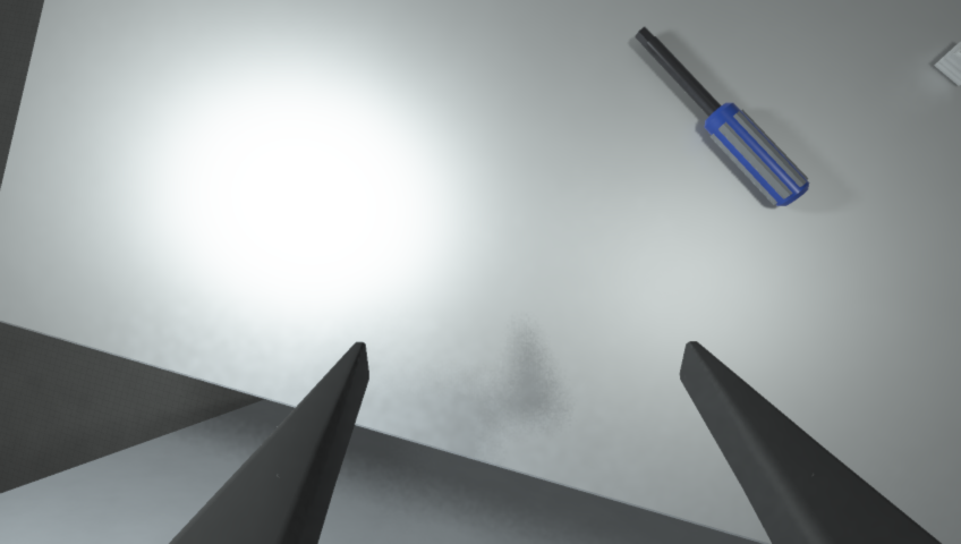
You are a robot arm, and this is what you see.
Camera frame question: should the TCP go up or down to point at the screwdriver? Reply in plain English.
Needs to go up.
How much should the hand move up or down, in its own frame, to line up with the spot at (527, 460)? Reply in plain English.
Offset is 185 mm down.
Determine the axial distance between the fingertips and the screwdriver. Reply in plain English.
I'd say 201 mm.
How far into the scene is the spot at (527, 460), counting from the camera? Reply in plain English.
The spot at (527, 460) sits about 357 mm away.
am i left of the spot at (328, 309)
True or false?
False.
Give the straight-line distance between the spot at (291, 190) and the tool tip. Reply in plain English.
299 mm in a straight line.
